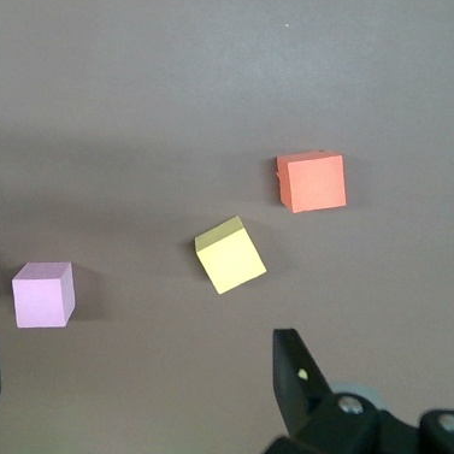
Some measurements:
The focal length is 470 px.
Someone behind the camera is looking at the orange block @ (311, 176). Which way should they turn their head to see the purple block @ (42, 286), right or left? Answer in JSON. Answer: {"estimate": "left"}
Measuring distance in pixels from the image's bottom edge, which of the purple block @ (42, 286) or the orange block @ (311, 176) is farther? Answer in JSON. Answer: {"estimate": "the orange block"}
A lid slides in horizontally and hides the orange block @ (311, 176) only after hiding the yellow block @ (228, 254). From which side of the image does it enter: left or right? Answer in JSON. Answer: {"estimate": "left"}
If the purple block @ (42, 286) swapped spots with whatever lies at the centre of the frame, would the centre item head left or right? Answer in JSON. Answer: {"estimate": "left"}
